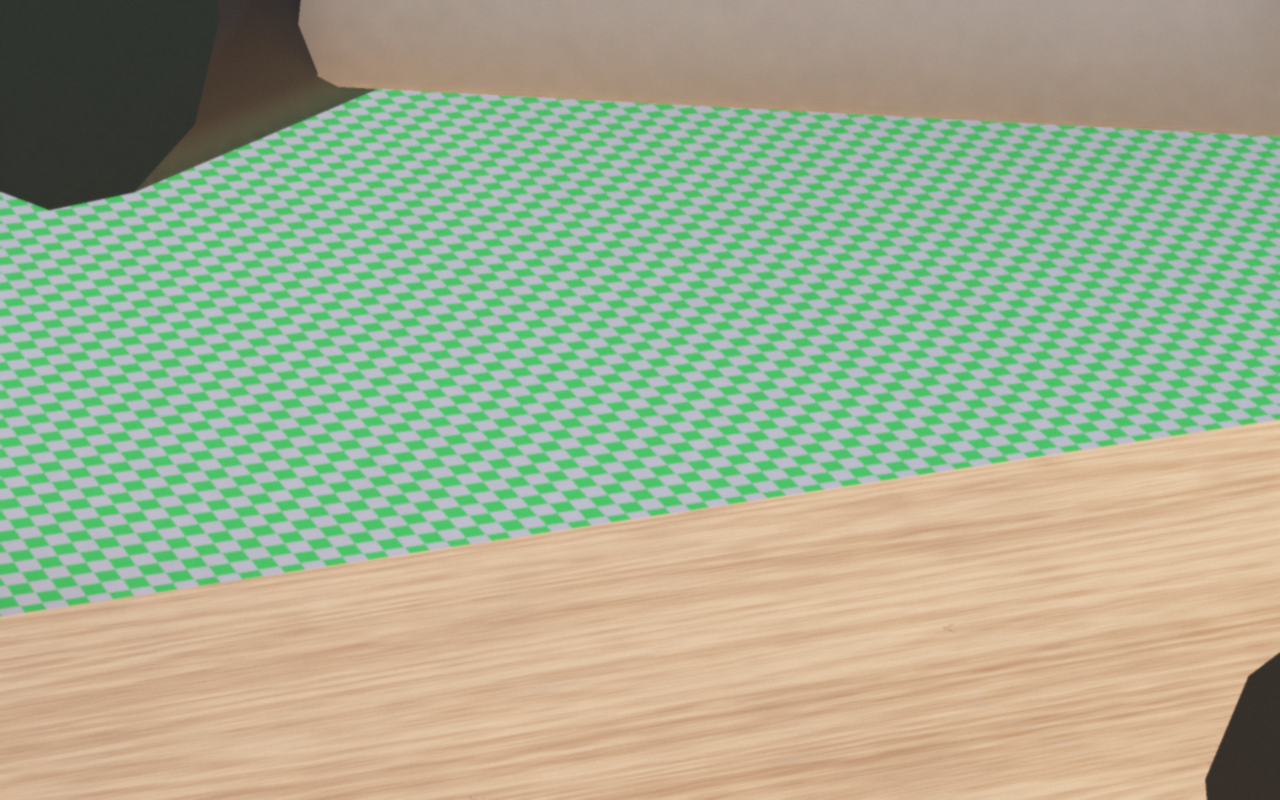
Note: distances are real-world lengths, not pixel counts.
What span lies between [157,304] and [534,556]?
78.18 inches

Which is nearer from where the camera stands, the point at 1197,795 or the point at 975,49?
the point at 975,49

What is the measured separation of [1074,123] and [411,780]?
31.1 cm

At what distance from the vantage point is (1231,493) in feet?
3.52

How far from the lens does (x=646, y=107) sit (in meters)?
3.36

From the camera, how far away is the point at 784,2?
65.1 centimetres

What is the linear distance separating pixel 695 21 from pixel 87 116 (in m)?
0.10

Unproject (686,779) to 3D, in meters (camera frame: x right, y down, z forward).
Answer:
(0.010, 0.080, 0.931)

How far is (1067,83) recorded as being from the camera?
0.64 m

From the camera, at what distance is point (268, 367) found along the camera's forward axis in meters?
2.90

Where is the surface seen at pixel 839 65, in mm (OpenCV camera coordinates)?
(30, -49, 655)

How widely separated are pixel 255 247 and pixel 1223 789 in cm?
245.9

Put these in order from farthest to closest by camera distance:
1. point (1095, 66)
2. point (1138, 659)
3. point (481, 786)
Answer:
point (1138, 659) > point (481, 786) > point (1095, 66)

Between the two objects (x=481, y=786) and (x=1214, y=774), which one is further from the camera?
(x=481, y=786)

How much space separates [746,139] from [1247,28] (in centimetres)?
270.3

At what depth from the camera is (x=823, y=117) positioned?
3.37 meters

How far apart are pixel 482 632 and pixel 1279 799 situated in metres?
0.36

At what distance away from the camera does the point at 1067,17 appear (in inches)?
24.75

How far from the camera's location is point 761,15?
2.146 feet

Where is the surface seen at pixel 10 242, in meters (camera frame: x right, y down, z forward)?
(-0.434, -0.109, 3.056)

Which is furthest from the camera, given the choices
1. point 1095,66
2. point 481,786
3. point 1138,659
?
point 1138,659

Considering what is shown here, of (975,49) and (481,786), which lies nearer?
(975,49)

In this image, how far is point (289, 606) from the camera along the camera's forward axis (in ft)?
3.24
